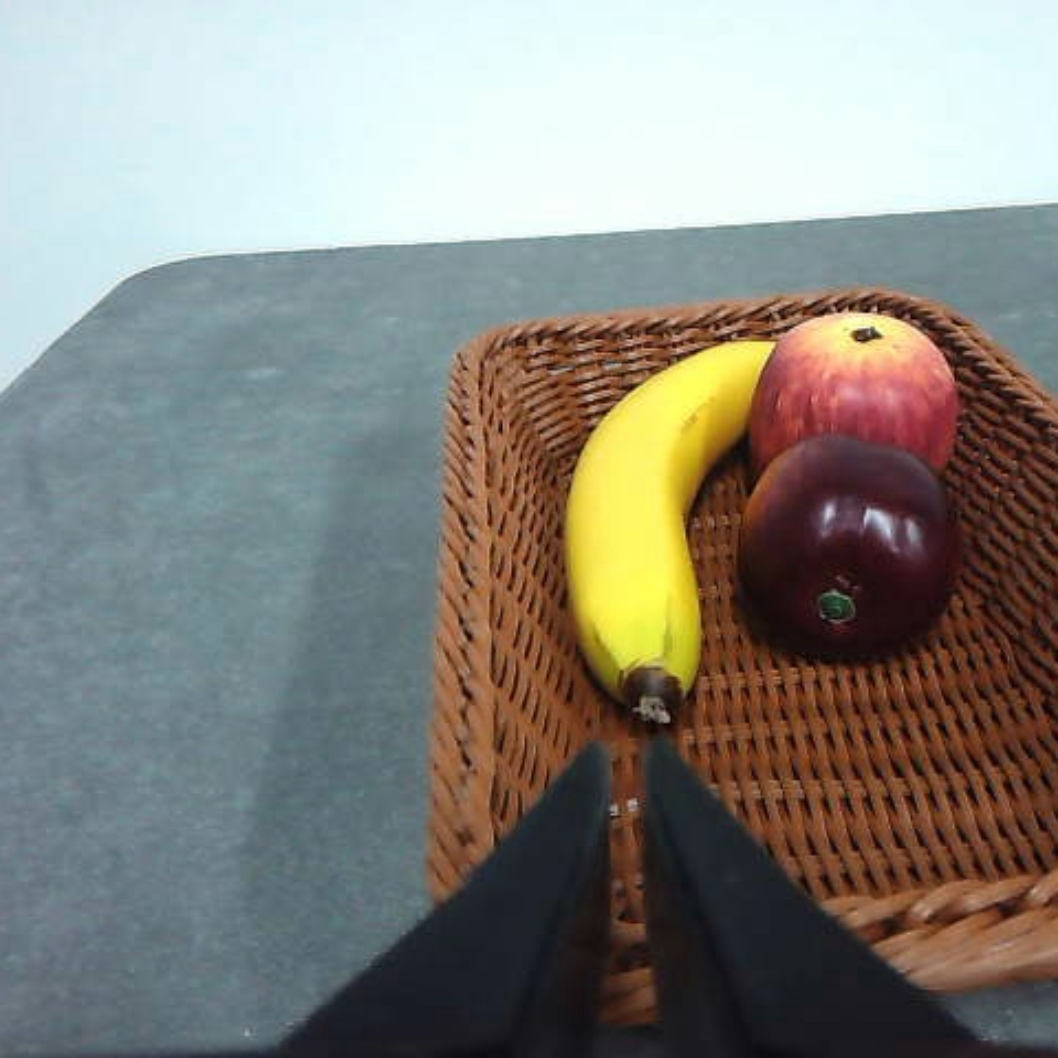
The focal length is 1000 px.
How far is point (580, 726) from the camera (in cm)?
26.7
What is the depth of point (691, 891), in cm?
8.6
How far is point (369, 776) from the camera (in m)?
0.278
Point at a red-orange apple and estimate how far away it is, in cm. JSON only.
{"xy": [862, 375], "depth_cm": 31.7}
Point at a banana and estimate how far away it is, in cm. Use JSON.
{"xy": [646, 457], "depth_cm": 32.3}
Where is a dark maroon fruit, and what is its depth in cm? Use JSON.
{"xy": [847, 541], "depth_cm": 26.9}
